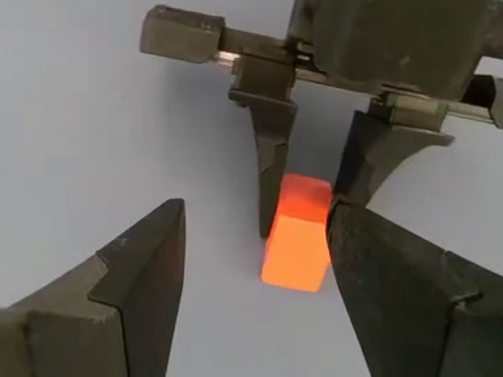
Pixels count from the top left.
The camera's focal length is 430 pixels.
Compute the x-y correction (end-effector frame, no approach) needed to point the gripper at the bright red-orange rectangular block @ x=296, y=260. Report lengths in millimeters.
28 mm to the right and 67 mm down
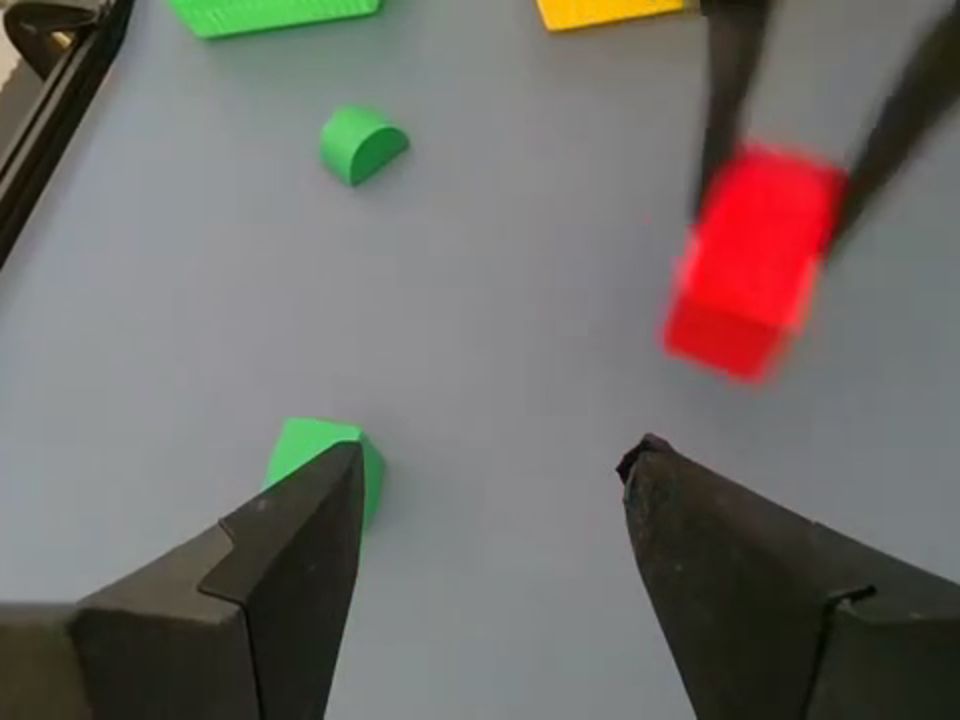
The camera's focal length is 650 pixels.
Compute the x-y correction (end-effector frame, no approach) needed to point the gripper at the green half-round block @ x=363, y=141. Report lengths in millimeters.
45 mm to the left and 51 mm up
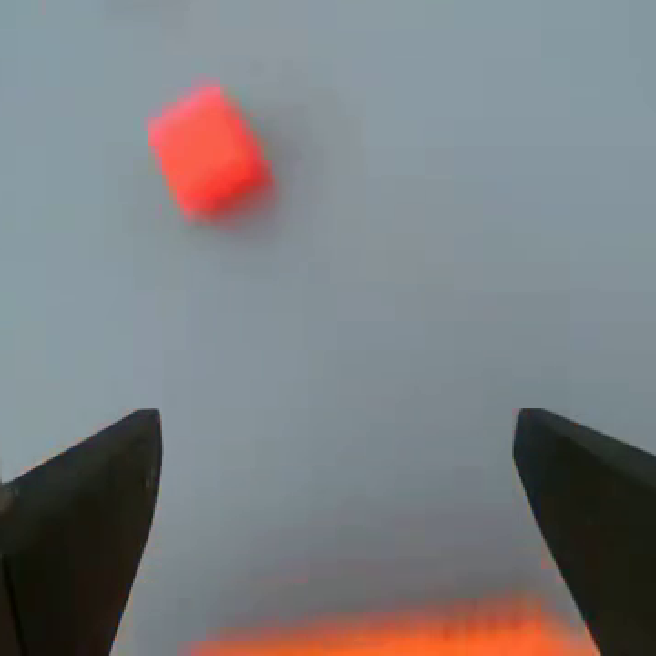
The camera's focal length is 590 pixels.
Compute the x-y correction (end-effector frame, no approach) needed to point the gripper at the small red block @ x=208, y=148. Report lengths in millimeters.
36 mm to the left and 43 mm up
